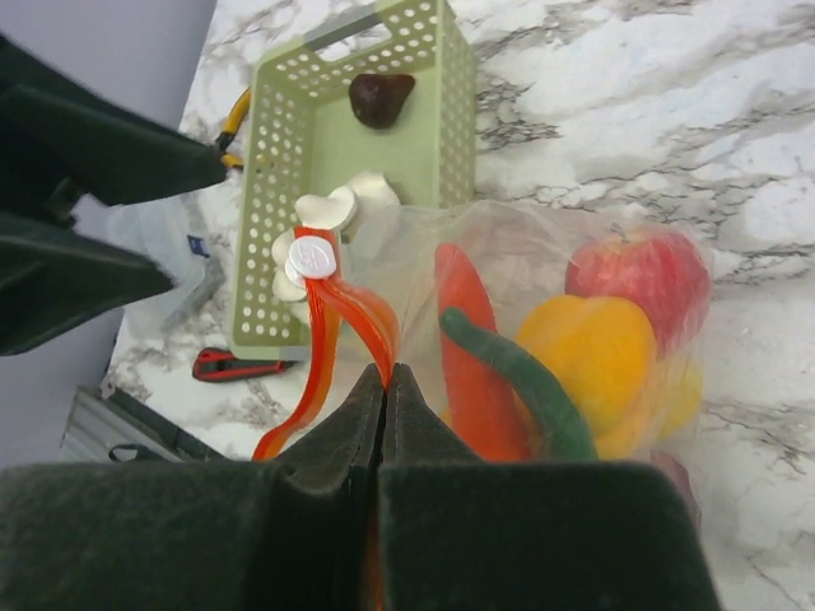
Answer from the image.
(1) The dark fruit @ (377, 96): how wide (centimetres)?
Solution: 5.0
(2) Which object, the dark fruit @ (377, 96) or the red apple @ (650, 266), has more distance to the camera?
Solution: dark fruit
